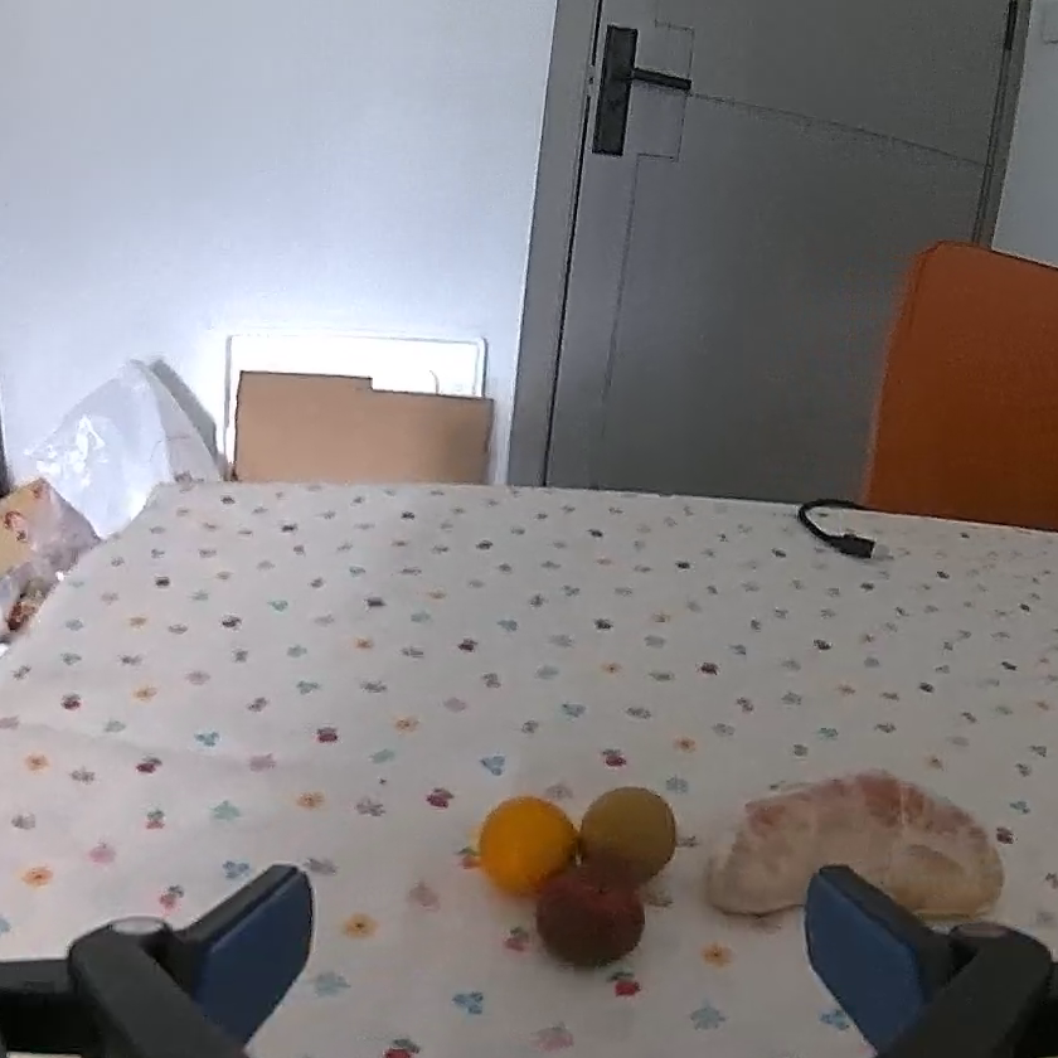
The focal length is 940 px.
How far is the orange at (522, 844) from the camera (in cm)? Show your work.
Physical span ≈ 2.5 cm
Endpoints: (490, 877), (559, 808)
Span in pixels = √((559 − 490)² + (877 − 808)²) = 98 px
Distance = focal length × physical span / span in pixels = 940 × 2.5 / 98 = 24.0 cm
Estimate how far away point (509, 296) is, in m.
1.566
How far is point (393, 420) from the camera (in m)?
1.566
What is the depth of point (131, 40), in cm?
121.8
